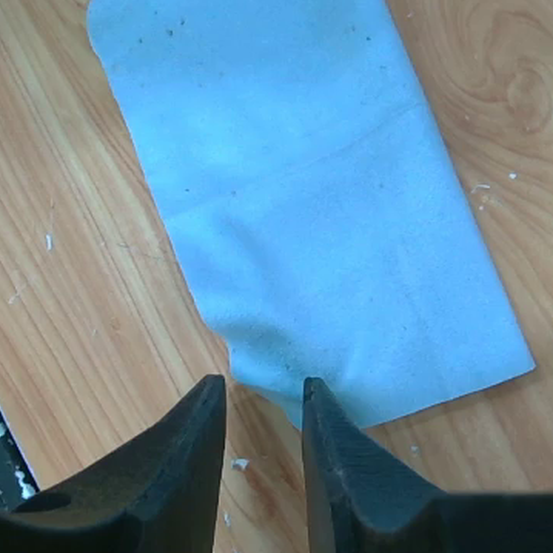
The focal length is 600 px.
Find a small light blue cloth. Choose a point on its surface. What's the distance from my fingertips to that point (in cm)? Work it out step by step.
Where the fingertips would meet: at (262, 392), depth ≈ 14.9 cm
Small light blue cloth: at (321, 225), depth ≈ 15.3 cm
Forward = object depth - fingertip depth = 15.3 - 14.9 = 0.4 cm
Right of the fingertips ≈ 1.5 cm
Down from the fingertips ≈ -4.2 cm
Total distance = √(forward² + right² + down²) = √(0.4² + 1.5² + (-4.2)²) = 4.5 cm
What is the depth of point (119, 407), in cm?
16.6
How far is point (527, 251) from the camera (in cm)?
14.6
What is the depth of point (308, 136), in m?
0.154
